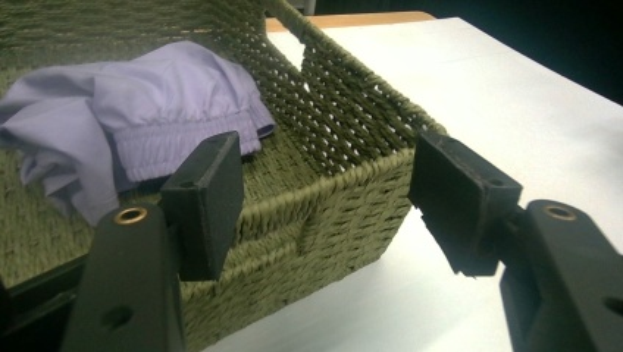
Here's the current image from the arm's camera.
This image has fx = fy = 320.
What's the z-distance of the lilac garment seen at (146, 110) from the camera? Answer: Roughly 22.1cm.
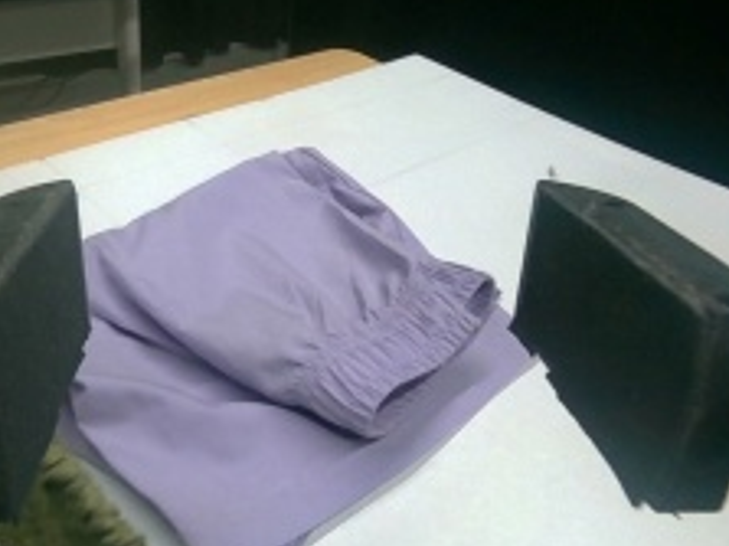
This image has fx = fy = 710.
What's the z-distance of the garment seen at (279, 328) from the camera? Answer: Roughly 31.3cm.
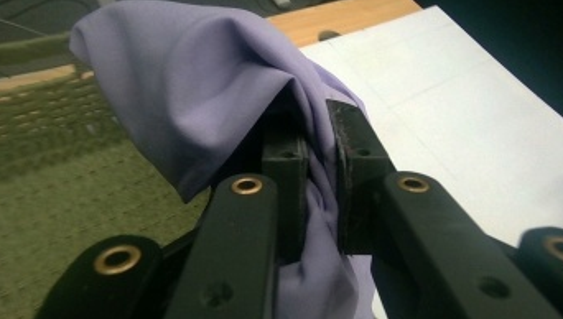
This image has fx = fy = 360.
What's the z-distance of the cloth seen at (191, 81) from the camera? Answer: Roughly 10.1cm.
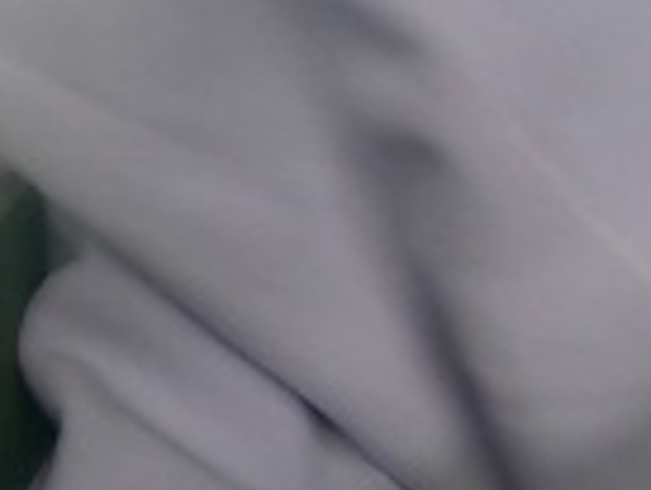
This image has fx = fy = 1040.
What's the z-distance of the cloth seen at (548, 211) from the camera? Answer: Roughly 9.7cm.
